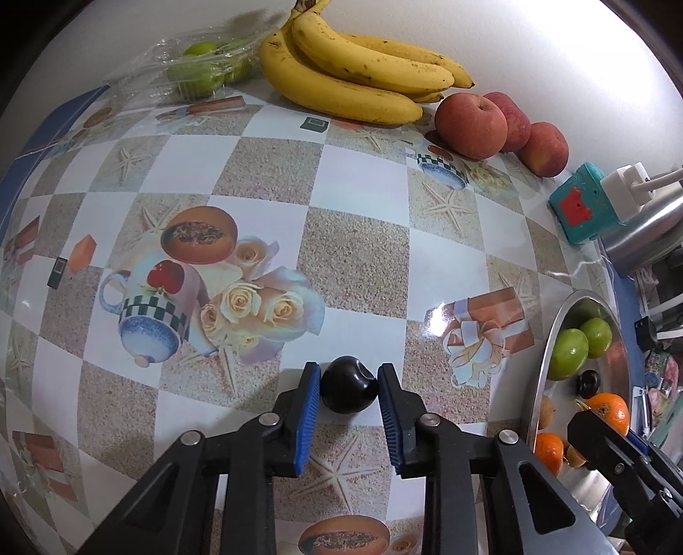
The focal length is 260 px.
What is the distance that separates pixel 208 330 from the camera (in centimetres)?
12.4

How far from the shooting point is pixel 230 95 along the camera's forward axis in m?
0.183

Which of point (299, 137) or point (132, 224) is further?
point (299, 137)

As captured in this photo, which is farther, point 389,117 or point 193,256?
point 389,117

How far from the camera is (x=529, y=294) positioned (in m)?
0.178

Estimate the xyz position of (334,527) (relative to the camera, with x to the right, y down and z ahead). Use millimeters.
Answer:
(-7, 124, 104)

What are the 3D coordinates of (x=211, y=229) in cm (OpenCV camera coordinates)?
(-8.0, -4.3, 13.9)

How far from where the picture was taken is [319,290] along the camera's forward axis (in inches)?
5.60

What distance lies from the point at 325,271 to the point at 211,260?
67mm

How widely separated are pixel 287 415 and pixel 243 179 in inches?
5.77

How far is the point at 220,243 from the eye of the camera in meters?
0.138

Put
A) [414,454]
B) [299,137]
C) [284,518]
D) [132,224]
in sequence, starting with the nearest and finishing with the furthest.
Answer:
1. [414,454]
2. [284,518]
3. [132,224]
4. [299,137]

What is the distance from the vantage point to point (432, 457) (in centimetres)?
6.2

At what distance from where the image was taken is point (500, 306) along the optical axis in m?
0.166

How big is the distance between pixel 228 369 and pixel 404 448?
0.095 metres

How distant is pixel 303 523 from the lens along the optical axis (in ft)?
0.334

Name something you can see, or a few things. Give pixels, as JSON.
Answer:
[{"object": "white wall", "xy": [555, 38]}]
